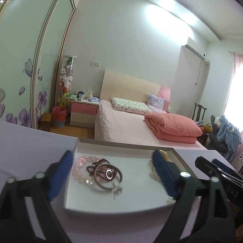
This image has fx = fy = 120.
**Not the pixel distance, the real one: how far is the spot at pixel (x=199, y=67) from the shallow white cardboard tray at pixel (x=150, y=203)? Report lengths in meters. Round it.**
Estimated: 3.4 meters.

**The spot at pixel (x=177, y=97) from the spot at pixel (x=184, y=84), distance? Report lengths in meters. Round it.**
They're about 0.4 meters apart.

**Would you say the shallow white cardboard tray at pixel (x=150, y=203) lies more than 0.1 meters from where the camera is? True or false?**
True

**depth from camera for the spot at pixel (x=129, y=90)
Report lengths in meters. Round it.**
Roughly 2.1 meters.

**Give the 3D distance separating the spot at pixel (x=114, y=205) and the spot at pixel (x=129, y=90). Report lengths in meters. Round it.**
About 2.1 meters.

